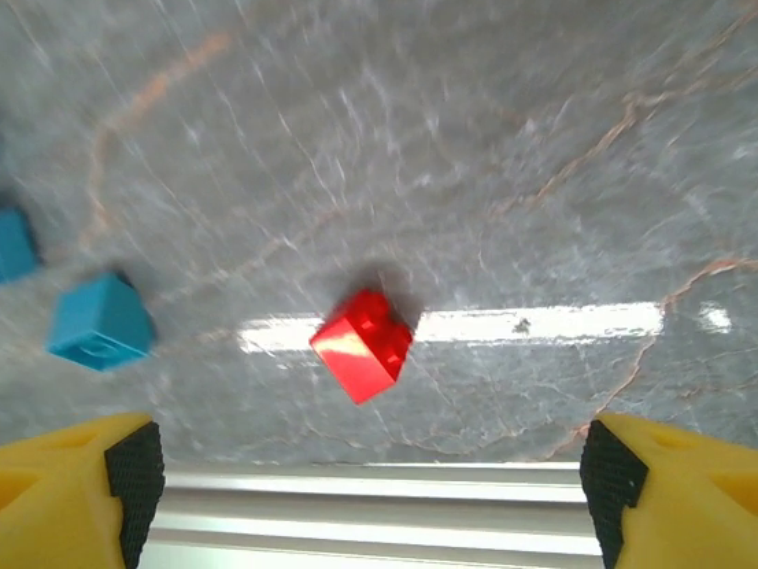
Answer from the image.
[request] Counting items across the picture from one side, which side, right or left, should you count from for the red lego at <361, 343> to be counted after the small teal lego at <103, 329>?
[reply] Left
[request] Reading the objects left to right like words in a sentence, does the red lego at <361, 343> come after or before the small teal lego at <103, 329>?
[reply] After
